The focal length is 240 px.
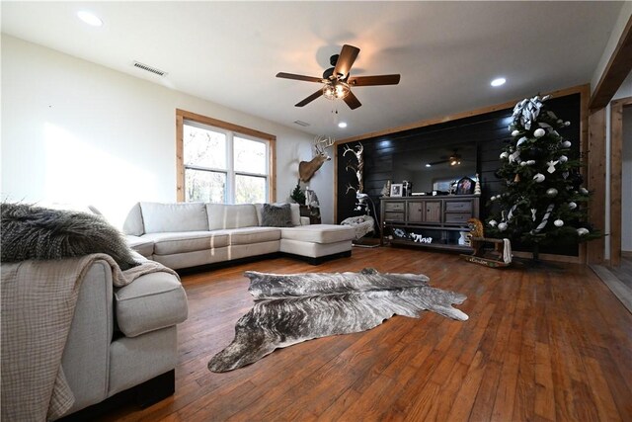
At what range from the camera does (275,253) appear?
12.4 ft

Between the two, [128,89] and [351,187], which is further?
[351,187]

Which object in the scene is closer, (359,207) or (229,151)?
(229,151)

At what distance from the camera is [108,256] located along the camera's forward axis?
34.9 inches

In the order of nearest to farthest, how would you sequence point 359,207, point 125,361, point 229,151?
point 125,361, point 229,151, point 359,207

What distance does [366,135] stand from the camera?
5.70 meters

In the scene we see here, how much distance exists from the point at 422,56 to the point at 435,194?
2497 mm

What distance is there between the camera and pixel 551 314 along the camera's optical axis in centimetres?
178

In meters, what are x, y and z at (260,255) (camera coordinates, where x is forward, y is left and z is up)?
(3.52, 0.82, -0.65)

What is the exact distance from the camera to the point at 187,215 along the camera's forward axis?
3305 mm

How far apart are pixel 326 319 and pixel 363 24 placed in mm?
2604

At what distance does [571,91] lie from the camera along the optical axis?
3.42 meters

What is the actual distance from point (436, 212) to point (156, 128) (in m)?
4.77

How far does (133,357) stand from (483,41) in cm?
371

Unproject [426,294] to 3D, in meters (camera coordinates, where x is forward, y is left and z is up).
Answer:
(2.19, -1.01, -0.76)

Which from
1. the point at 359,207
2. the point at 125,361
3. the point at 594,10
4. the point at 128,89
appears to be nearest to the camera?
the point at 125,361

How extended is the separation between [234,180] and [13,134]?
8.32 ft

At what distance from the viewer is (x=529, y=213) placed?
3184mm

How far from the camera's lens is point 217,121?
4.07 meters

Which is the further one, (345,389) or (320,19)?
(320,19)

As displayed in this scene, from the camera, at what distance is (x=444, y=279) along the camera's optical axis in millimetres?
2691

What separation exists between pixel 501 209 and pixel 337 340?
3789 millimetres

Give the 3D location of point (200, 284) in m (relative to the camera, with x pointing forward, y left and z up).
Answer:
(2.50, 1.21, -0.77)
